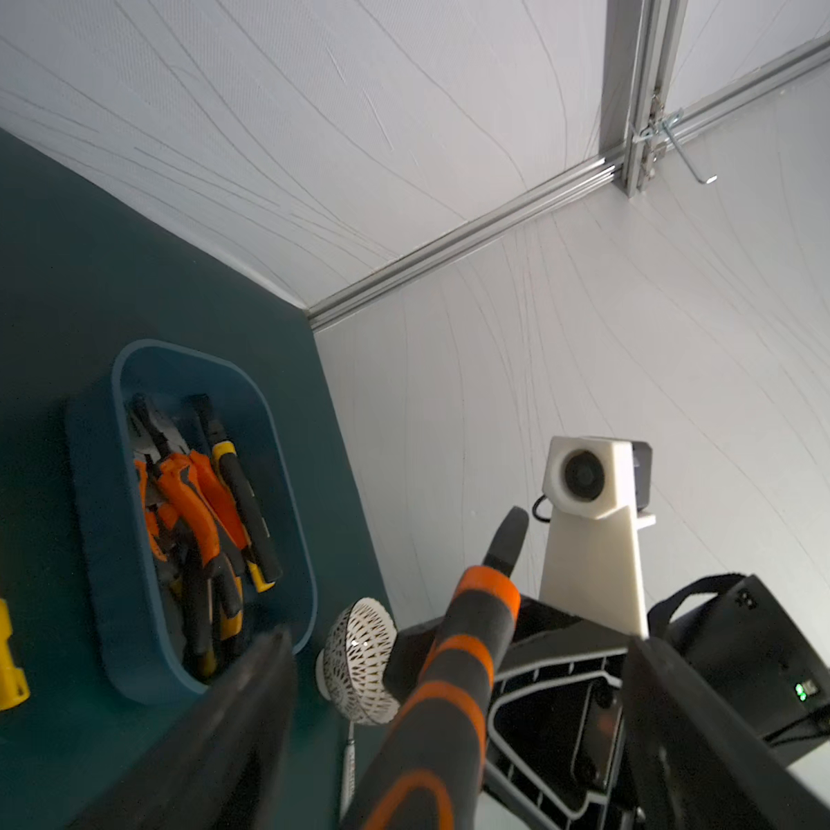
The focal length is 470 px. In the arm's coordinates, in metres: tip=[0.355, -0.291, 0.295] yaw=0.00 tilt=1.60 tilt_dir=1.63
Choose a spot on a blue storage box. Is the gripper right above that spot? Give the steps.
Blue storage box: pixel (120, 561)
Where the gripper would land: left of the image
Error right in the image ≈ 0.006 m
Error up in the image ≈ 0.162 m
Image right, in the arm's axes = (cos(yaw), sin(yaw)) = (cos(0.00), sin(0.00)) = (1.000, 0.000)
Image up, in the arm's axes = (-sin(yaw), cos(yaw)) = (0.000, 1.000)
Move = error right * image right + error up * image up = 0.006 * (1.000, 0.000) + 0.162 * (0.000, 1.000) = (0.006, 0.162) m
Goal = tip + move = (0.355, -0.291) + (0.006, 0.162) = (0.361, -0.129) m
Length of the move = sqrt(0.006^2 + 0.162^2) = 0.162 m
Lined up (within 0.02 m)? 0.162 >= 0.02, so no
